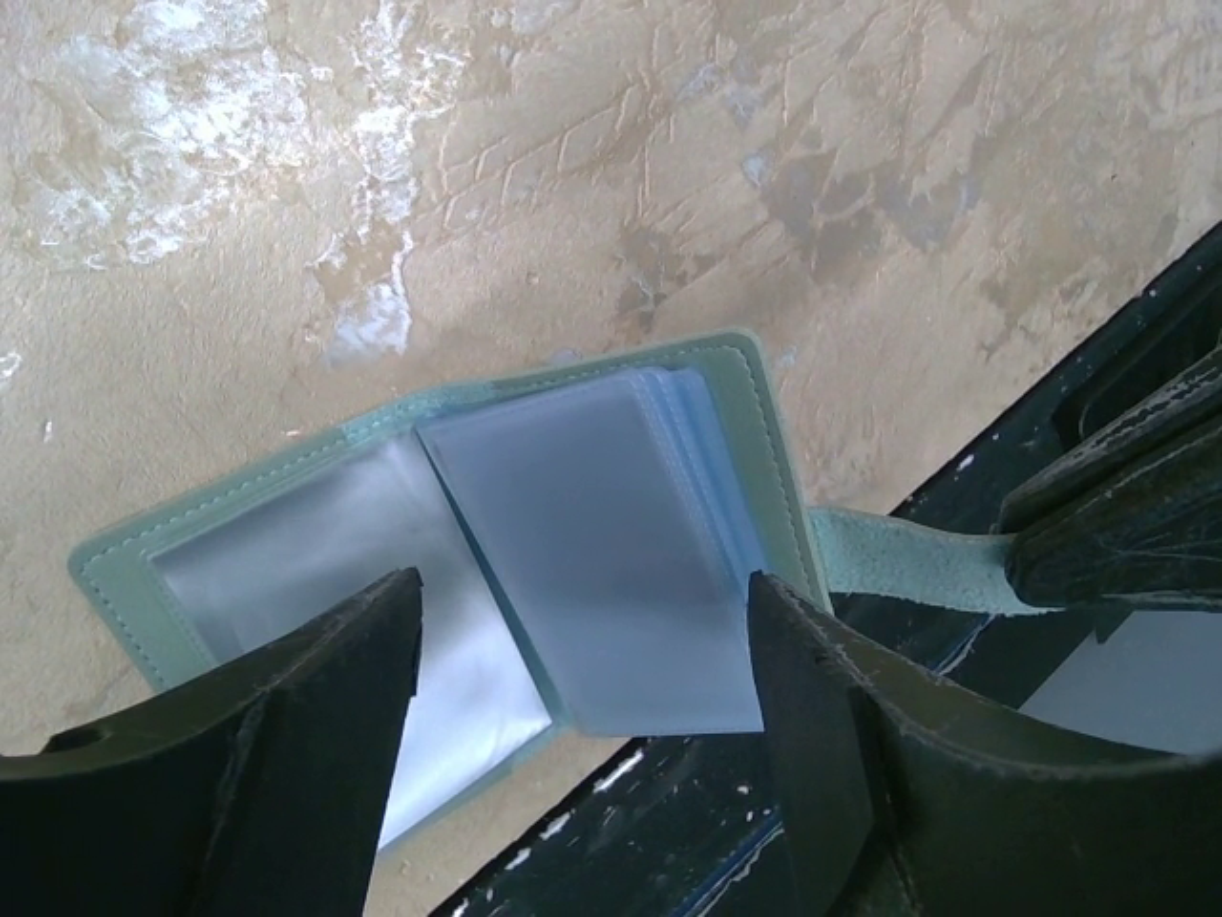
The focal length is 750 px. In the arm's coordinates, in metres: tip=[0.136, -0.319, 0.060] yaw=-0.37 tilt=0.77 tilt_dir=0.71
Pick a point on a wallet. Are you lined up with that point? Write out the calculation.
Wallet: at (587, 511)
Where the gripper would land if lowered vertically: (547, 560)
Error right in the image ≈ 0.006 m
Error up in the image ≈ 0.013 m
Image right, in the arm's axes = (cos(yaw), sin(yaw)) = (cos(-0.37), sin(-0.37)) = (0.932, -0.362)
Image up, in the arm's axes = (-sin(yaw), cos(yaw)) = (0.362, 0.932)
Move = error right × image right + error up × image up = 0.006 × (0.932, -0.362) + 0.013 × (0.362, 0.932) = (0.010, 0.010) m
Goal = tip + move = (0.136, -0.319) + (0.010, 0.010) = (0.146, -0.309) m
Distance to move = √(0.010² + 0.010²) = 0.014 m
Lined up (within 0.02 m)? 0.014 < 0.02, so yes
